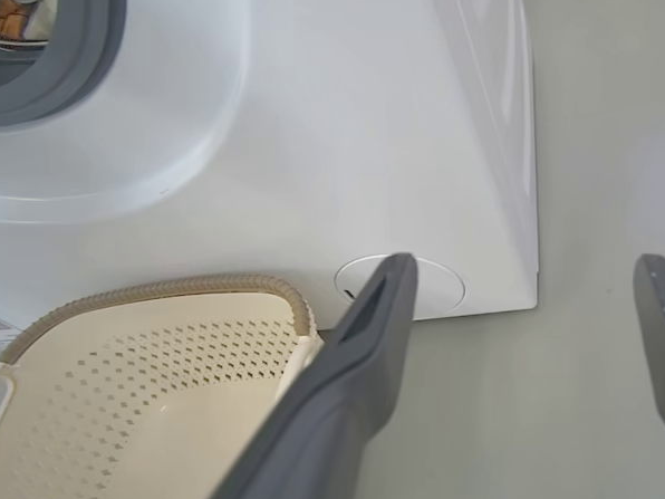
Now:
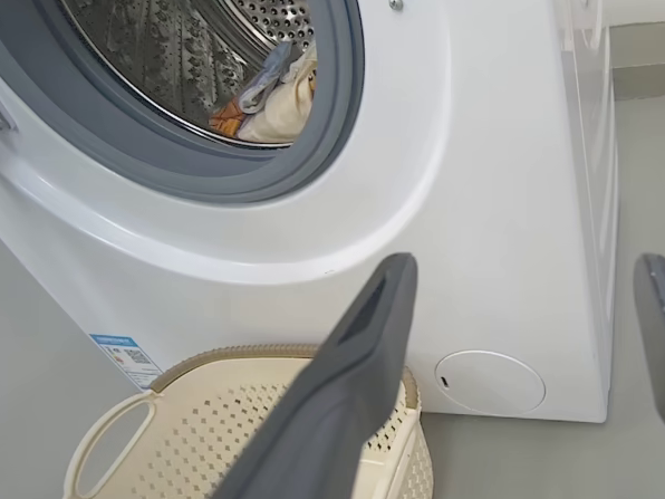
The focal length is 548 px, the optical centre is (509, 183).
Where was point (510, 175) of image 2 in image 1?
[351, 34]
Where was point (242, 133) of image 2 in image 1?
[28, 31]
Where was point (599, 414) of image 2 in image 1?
[529, 300]
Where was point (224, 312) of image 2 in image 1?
[64, 260]
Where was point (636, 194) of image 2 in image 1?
[551, 50]
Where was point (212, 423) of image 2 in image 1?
[96, 383]
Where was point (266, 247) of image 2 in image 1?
[82, 176]
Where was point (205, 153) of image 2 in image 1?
out of view
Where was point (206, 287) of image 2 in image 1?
[28, 236]
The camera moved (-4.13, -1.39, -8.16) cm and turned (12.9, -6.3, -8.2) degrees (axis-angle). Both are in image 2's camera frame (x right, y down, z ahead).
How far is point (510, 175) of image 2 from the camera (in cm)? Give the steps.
Match in image 1: (351, 34)
Lens distortion: small
With the camera's turn undone = (351, 34) rotated by (-12.9, 6.3, 8.2) degrees = (432, 147)
Disparity in x = 432 − 510 = -78 px
Pixels from centre = 432 − 509 = -77 px
Depth = (focal length × move right − pixels from centre × move ahead) / disparity = (548 × (-4.13) − (-77) × (-8.16)) / (-78) = (-2263.24 − 628.32) / (-78) = -2891.56 / (-78) = 37.1 cm
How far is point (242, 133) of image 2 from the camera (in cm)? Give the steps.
Match in image 1: (28, 31)
Lens distortion: too large to triangulate
Depth ≈ 53.3 cm
